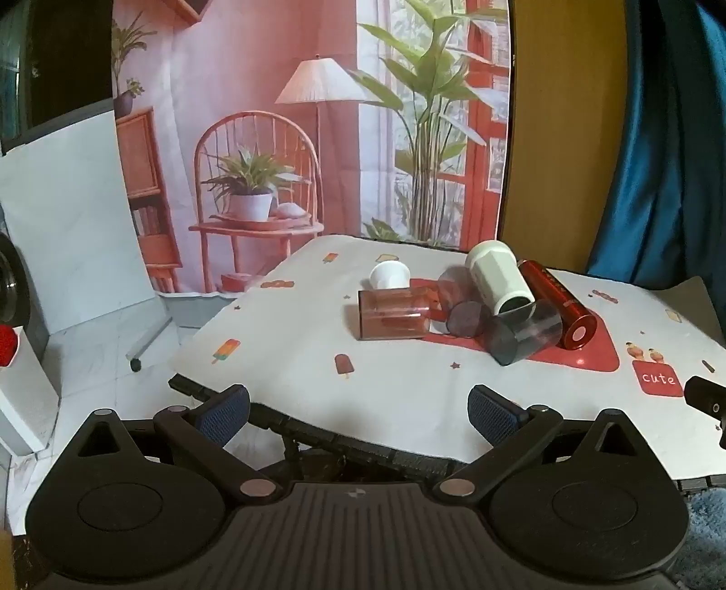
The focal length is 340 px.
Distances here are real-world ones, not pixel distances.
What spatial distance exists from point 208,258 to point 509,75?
3.546 feet

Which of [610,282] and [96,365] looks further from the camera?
[96,365]

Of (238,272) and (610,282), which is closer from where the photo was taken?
(610,282)

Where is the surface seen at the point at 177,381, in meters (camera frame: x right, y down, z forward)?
(-0.239, 0.096, 0.396)

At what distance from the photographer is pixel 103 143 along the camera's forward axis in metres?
1.043

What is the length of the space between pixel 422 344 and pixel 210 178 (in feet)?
2.755

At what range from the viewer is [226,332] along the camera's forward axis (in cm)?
48.1

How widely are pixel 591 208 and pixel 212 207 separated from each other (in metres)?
1.055

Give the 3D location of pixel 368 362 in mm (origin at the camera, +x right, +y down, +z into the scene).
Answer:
(12, 69, 430)

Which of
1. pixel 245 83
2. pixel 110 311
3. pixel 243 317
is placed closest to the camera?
pixel 243 317

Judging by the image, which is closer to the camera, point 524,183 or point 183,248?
point 524,183

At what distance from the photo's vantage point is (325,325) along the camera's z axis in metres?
0.498

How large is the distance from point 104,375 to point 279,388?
114.7 cm

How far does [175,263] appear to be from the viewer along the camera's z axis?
1102 mm

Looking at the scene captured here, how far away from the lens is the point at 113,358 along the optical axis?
114.0 centimetres

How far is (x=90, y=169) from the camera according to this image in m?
1.062

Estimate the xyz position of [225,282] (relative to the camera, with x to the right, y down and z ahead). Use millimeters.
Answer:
(-465, -89, 1123)

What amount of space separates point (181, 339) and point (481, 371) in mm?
1230

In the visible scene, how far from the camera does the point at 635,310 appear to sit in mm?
511

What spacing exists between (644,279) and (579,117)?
397 mm

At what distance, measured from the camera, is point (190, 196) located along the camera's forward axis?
3.134ft

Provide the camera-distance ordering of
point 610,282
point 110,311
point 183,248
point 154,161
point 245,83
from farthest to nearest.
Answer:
point 110,311, point 183,248, point 154,161, point 245,83, point 610,282

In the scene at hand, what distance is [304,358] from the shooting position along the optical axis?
0.435 meters
